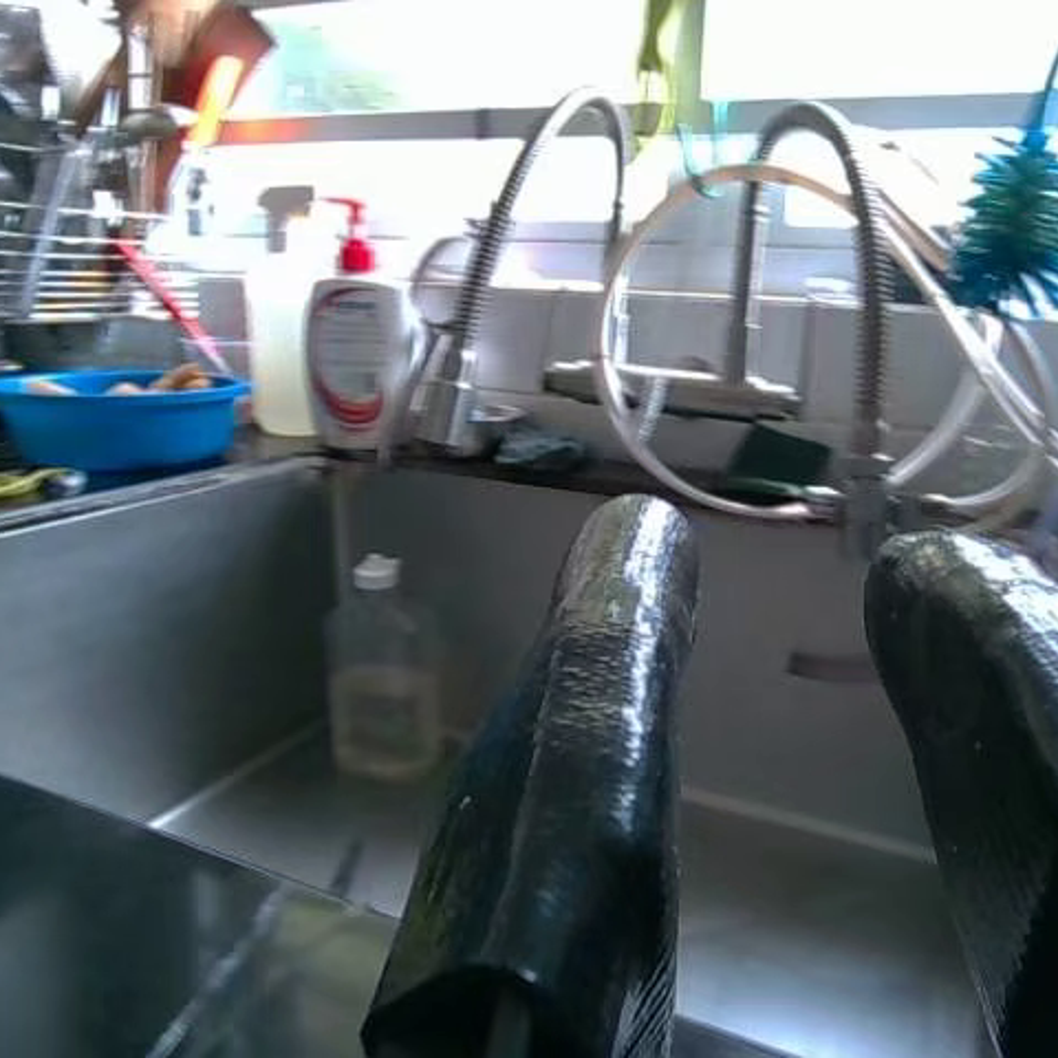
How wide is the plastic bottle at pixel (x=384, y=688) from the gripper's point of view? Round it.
Approx. 3 inches
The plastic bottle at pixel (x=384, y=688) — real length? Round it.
Approx. 7 inches
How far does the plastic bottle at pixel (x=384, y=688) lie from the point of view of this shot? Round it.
Approx. 25 inches
